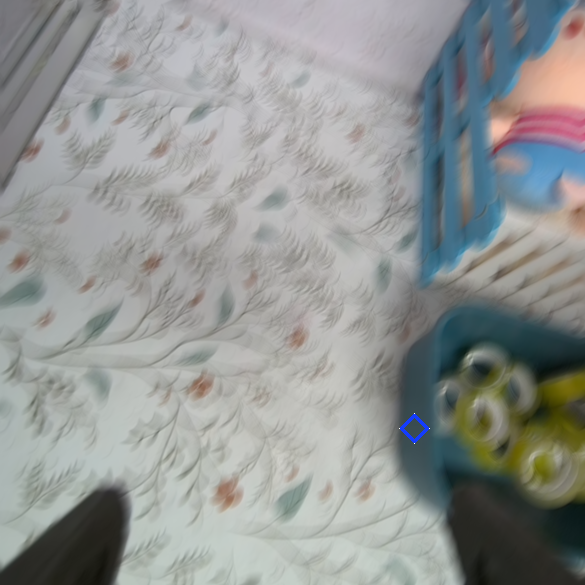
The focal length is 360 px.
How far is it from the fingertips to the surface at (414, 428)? 217 mm
